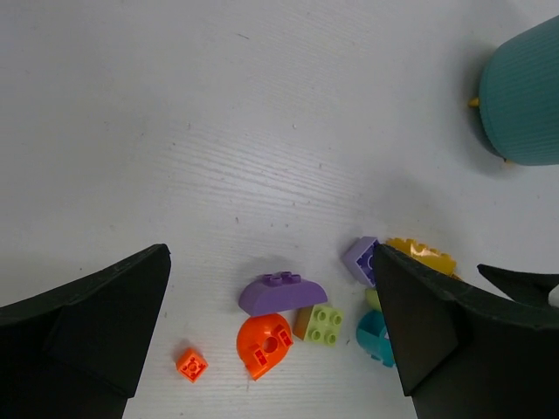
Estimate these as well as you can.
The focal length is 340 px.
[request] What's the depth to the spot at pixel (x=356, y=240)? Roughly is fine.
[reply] 320 millimeters
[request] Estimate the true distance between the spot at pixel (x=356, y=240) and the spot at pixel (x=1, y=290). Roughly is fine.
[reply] 269 millimeters
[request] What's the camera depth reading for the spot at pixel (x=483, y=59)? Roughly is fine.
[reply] 396 millimeters
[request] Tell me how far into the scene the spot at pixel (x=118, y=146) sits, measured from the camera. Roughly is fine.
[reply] 238 millimeters
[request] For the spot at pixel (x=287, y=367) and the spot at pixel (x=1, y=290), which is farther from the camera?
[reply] The spot at pixel (x=287, y=367)
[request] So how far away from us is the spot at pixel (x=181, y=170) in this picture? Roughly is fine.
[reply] 255 millimeters
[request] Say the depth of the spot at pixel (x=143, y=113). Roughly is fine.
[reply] 245 millimeters
